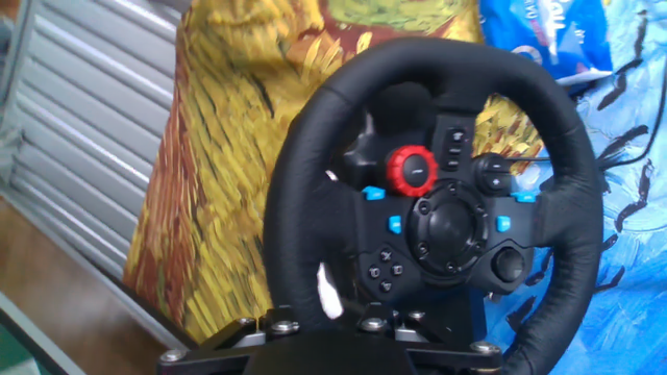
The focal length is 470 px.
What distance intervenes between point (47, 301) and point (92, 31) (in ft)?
4.995

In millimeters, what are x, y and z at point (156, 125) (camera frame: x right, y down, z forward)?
(-246, -79, 646)

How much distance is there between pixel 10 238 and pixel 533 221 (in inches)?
81.70

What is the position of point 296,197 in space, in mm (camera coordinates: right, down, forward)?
(-24, 8, 276)

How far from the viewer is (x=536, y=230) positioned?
0.368 m

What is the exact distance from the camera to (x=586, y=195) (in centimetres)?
37.2

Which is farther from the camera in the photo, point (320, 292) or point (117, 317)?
point (117, 317)

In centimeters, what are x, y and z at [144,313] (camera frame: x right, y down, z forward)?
(-65.8, 44.5, 162.0)

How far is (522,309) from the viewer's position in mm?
480

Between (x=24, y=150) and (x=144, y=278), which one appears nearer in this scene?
(x=144, y=278)

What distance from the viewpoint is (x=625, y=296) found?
44.9cm

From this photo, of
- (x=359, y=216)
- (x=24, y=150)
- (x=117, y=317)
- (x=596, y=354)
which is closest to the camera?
(x=359, y=216)

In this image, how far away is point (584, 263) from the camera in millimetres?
374

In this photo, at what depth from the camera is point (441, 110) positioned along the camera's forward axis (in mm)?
335

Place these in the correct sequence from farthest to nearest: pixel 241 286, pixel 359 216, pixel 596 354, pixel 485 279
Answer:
1. pixel 241 286
2. pixel 596 354
3. pixel 485 279
4. pixel 359 216

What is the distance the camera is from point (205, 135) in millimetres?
613

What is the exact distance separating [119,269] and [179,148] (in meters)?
0.211

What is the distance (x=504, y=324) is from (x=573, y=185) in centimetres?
18.3

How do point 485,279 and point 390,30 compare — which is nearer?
point 485,279

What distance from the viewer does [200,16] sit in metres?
0.567

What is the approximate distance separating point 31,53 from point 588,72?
2.501 feet

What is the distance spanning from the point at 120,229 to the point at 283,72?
34.8 centimetres

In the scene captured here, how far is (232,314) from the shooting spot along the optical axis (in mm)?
624
